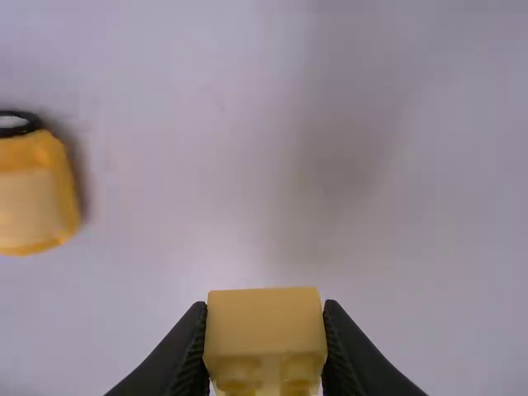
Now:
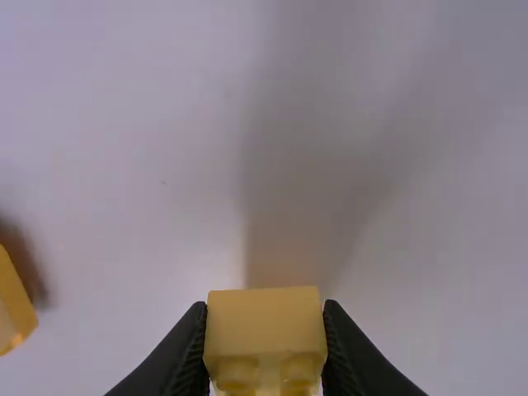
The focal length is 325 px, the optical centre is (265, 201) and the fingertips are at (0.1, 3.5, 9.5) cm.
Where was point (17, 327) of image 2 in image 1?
[64, 222]
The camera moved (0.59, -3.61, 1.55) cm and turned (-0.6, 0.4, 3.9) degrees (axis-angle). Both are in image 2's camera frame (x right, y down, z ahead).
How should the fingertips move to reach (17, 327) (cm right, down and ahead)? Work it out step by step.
In image 1: (64, 222)
Lens distortion: small
Corrected for the turn = (64, 222) rotated by (0.6, -0.4, -3.9) degrees = (63, 232)
Shift in y = 232 − 327 = -95 px
Pixels from centre = 232 − 201 = 31 px
Depth = (focal length × move down − pixels from centre × move ahead) / shift = (325 × (-3.61) − 31 × 1.55) / (-95) = (-1173.25 − 48.05) / (-95) = -1221.3 / (-95) = 12.9 cm
Right of the camera = (x − centre x) × depth / focal length = (17 − 265) × 12.9 / 325 = -9.8 cm
Down from the camera = (y − centre y) × depth / focal length = (327 − 201) × 12.9 / 325 = 5.0 cm
From the fingertips = (right, down, depth) − fingertips = (-9.8, 5.0, 12.9) − (0.1, 3.5, 9.5) = (-9.9, 1.5, 3.4) cm
Between the fingers? no
